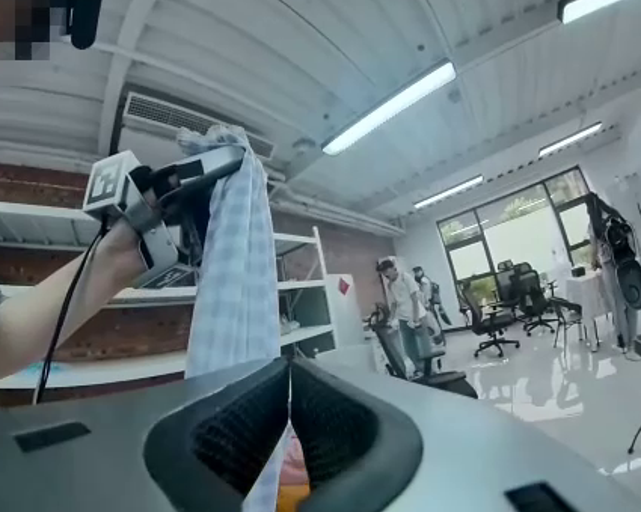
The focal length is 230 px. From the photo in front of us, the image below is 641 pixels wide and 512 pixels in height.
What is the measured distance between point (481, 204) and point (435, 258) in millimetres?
1629

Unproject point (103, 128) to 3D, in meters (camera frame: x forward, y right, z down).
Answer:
(1.105, -1.592, -0.963)

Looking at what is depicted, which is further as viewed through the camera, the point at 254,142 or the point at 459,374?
the point at 254,142

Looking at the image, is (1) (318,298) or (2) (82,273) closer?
(2) (82,273)

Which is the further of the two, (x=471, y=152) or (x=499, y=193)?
(x=499, y=193)

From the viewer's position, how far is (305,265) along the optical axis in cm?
302.5

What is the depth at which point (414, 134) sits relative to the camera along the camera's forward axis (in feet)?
8.23

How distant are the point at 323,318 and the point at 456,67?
2477 millimetres

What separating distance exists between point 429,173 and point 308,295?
2759 millimetres

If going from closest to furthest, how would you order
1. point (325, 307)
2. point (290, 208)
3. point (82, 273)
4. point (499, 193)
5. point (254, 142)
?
point (82, 273) < point (254, 142) < point (325, 307) < point (290, 208) < point (499, 193)

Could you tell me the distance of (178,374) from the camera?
1529mm

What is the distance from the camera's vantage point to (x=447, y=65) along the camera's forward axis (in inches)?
46.45

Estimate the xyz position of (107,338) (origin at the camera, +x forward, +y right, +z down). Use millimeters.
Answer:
(1190, -1527, 619)

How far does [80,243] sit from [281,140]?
6.736 feet

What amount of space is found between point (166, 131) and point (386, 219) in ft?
15.95

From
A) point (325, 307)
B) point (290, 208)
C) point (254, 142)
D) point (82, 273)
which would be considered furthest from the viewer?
point (290, 208)

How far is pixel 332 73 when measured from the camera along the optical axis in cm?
153.6

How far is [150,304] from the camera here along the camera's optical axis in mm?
1482

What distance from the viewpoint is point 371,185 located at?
3664 mm

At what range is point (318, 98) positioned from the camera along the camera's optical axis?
1.77 m

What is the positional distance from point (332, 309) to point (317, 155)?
5.262 ft

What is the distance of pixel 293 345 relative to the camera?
7.962 ft

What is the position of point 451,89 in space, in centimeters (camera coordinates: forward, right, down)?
(183.1, 135.3, -163.8)
